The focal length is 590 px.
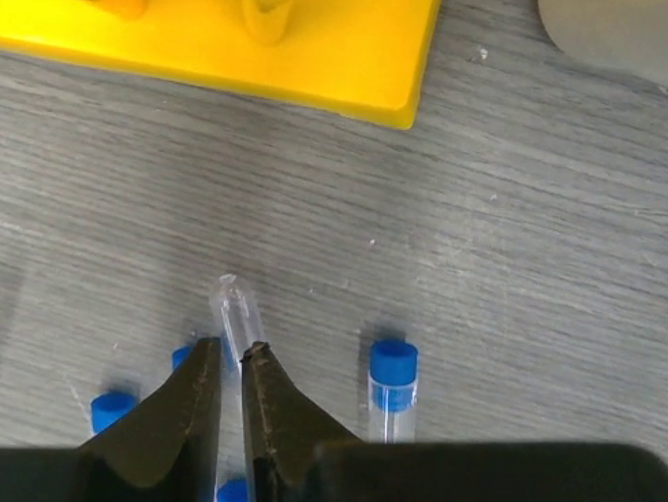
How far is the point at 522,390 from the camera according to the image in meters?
0.178

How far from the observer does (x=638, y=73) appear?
0.499 ft

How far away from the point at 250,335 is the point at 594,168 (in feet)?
0.327

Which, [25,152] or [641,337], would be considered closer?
[25,152]

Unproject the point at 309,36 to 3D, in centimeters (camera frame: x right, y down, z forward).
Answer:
(-0.6, -4.8, 13.5)

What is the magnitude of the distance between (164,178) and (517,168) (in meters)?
0.091

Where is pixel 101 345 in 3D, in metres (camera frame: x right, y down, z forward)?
(-0.068, 0.028, 0.164)

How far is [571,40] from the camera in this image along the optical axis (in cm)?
14.7

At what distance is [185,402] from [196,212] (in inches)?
2.81

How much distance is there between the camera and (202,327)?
16.5 centimetres

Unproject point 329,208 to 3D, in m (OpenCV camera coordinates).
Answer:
(-0.002, -0.011, 0.160)

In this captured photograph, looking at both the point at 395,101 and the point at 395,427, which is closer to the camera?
the point at 395,101

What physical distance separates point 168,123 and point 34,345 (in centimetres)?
7.7

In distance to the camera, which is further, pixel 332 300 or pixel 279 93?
pixel 332 300

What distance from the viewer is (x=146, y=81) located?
0.485 ft

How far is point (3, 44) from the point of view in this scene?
13.2 centimetres

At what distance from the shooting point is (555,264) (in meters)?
0.169

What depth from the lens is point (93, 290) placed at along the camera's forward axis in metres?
0.160

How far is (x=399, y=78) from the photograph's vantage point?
0.139m

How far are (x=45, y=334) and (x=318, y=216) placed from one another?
0.086 metres

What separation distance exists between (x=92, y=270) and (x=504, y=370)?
12.0 centimetres
